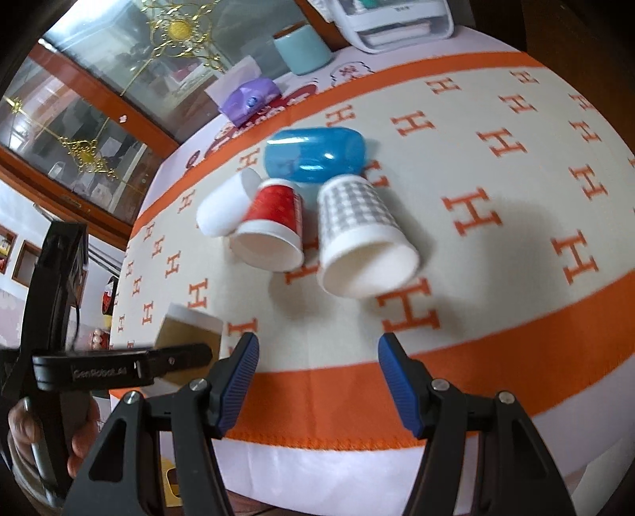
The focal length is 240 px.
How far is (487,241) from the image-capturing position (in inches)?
6.63

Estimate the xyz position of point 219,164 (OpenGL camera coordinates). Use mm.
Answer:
(-201, 221, -428)

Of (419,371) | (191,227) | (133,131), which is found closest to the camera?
(419,371)

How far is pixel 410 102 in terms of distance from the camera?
26.1 centimetres

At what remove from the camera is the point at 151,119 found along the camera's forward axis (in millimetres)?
561

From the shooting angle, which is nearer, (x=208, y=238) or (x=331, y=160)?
(x=331, y=160)

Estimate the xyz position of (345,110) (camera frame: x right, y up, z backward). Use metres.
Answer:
(0.042, 0.251, -0.312)

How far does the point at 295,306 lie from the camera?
9.17 inches

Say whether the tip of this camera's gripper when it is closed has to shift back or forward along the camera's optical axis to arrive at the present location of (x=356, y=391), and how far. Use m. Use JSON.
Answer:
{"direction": "forward", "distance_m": 0.050}

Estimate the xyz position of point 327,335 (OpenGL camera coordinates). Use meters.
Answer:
(0.008, -0.054, -0.208)

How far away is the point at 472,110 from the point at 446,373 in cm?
30.6

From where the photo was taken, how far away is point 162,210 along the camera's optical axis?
1.634 feet

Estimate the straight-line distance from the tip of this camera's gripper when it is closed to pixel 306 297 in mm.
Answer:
103

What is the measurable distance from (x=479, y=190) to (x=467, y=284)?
0.314 feet

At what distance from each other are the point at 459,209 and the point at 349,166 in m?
0.11

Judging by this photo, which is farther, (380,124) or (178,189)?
(178,189)

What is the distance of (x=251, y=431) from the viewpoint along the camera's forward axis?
205 millimetres

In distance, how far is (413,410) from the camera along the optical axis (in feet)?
0.21

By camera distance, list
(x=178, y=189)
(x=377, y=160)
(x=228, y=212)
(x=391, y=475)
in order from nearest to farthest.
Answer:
(x=391, y=475) < (x=377, y=160) < (x=228, y=212) < (x=178, y=189)

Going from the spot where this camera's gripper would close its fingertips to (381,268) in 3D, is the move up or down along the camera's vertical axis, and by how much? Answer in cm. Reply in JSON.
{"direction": "up", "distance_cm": 4.0}

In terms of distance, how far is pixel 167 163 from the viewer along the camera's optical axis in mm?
668

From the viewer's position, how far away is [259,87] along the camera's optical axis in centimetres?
41.1

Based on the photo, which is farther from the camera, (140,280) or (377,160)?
(140,280)

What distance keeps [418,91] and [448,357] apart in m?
0.35

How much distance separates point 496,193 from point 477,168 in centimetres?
3.6

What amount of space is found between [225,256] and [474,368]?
30.7 centimetres

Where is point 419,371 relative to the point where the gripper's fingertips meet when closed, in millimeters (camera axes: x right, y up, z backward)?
(37, 0, 49)
